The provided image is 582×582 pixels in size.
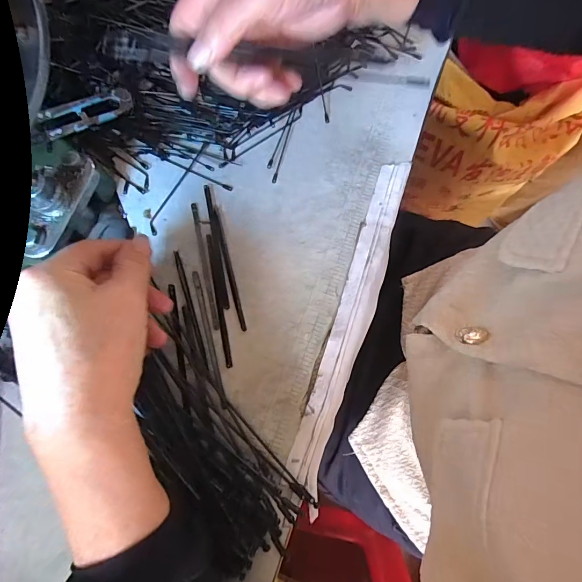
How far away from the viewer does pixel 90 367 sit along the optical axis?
16.2cm

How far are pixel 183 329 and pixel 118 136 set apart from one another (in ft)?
0.556

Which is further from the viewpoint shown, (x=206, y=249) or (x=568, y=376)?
(x=206, y=249)

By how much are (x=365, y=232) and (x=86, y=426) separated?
0.702 feet

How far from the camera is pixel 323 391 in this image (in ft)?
0.800

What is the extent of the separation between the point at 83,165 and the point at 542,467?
0.315m

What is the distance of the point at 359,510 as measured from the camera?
38.3 cm

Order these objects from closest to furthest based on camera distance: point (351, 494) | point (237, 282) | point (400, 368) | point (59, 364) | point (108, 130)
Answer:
point (59, 364)
point (237, 282)
point (108, 130)
point (400, 368)
point (351, 494)

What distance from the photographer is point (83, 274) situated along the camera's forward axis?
0.628 feet

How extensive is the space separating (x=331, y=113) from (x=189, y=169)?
12.5 cm

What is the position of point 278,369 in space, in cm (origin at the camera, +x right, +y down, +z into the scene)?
(-0.9, 5.4, 25.6)

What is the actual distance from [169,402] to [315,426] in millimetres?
100

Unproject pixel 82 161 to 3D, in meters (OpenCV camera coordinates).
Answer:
(-0.144, -0.090, 0.254)

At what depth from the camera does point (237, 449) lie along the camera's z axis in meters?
0.237

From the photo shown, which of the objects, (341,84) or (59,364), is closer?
(59,364)

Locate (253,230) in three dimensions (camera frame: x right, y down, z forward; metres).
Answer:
(-0.028, -0.046, 0.279)

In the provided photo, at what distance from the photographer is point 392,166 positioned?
0.955 ft

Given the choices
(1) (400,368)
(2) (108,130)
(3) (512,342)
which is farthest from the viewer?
(1) (400,368)

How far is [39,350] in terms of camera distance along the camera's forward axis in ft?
0.549

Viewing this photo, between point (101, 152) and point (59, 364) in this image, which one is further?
point (101, 152)

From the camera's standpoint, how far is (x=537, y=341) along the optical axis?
0.188 meters

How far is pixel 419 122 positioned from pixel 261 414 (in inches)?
10.24

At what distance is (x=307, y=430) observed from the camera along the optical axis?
9.56 inches
